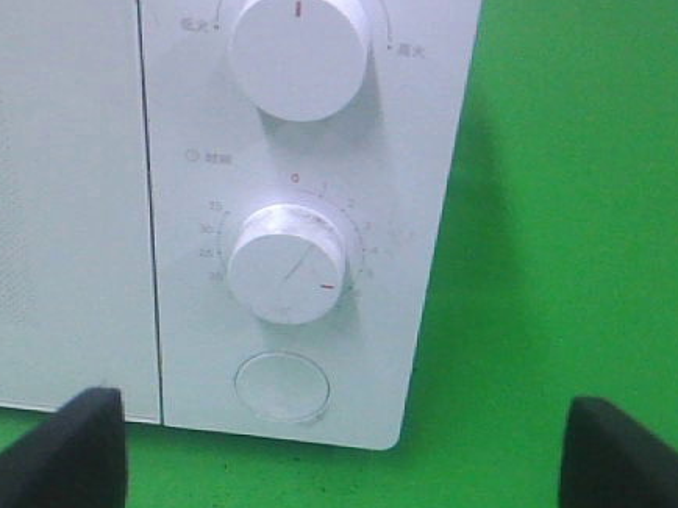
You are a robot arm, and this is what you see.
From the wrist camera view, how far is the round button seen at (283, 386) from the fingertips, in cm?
17.2 centimeters.
